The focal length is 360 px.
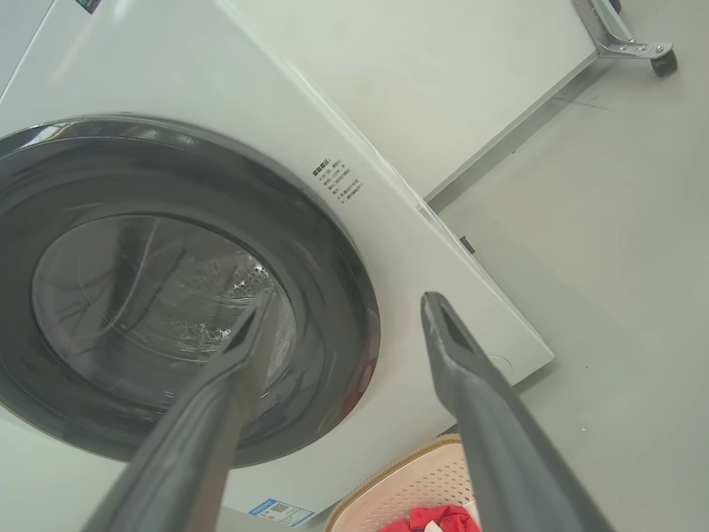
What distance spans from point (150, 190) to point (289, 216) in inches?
5.14

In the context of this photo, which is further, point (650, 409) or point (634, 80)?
point (634, 80)

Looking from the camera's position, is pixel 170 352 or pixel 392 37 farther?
pixel 392 37

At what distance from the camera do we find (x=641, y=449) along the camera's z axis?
402mm

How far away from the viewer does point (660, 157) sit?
0.656 metres

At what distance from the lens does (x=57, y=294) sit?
0.412 m

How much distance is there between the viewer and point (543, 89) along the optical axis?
0.922 meters

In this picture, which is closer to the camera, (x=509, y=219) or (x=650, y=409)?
(x=650, y=409)

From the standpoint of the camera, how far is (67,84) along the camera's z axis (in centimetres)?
31.7

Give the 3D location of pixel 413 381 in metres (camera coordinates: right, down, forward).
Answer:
(0.086, 0.167, 0.512)

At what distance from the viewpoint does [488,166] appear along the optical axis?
3.605ft

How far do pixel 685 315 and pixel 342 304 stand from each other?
0.461 m

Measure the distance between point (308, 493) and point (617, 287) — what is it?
0.620 m

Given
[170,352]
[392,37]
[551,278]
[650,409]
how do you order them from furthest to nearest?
[392,37]
[551,278]
[170,352]
[650,409]

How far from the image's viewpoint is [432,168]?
3.252ft

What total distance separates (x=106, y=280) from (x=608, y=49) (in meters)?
1.139

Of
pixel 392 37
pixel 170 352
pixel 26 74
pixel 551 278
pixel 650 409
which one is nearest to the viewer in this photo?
pixel 26 74

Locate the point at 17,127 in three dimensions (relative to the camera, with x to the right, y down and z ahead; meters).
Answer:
(-0.297, -0.122, 0.325)

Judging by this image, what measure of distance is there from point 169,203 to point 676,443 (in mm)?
608

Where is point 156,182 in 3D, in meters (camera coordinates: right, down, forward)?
(-0.183, -0.077, 0.348)

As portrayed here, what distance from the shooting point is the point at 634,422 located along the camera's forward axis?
42.7cm

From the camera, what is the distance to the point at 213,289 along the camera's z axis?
0.484m

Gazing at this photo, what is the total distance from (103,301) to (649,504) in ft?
2.246
